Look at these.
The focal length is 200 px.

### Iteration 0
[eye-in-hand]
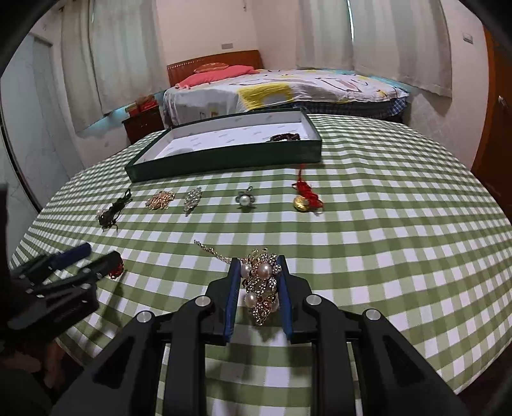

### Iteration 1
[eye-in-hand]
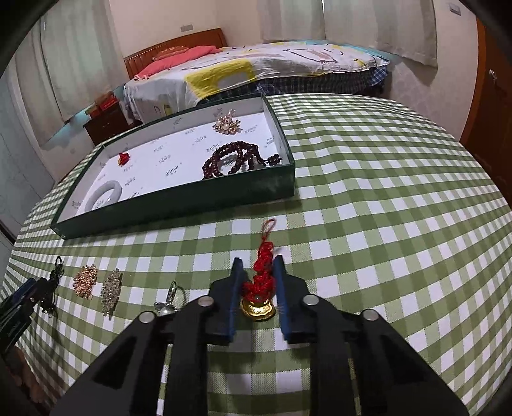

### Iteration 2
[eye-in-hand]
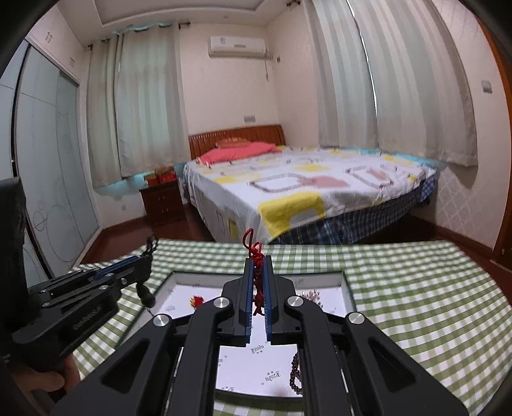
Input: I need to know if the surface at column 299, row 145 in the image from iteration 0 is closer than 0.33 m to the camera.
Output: yes
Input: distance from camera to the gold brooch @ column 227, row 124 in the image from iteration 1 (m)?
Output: 0.254
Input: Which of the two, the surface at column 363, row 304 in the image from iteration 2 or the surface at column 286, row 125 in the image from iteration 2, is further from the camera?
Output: surface at column 286, row 125 in the image from iteration 2
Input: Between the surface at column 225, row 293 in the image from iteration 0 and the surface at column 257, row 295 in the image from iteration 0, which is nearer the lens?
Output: surface at column 225, row 293 in the image from iteration 0
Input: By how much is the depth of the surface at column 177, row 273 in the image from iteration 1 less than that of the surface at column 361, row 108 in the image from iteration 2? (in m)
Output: 1.248
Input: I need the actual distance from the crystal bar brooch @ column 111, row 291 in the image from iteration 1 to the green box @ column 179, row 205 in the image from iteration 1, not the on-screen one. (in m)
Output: 0.100
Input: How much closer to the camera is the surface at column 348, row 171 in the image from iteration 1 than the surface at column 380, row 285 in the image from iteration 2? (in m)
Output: 0.113
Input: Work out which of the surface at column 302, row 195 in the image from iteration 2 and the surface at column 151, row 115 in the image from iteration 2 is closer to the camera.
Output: surface at column 302, row 195 in the image from iteration 2
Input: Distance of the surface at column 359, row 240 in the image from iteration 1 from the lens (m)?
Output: 0.132
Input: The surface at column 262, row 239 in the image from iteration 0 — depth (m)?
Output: 0.178
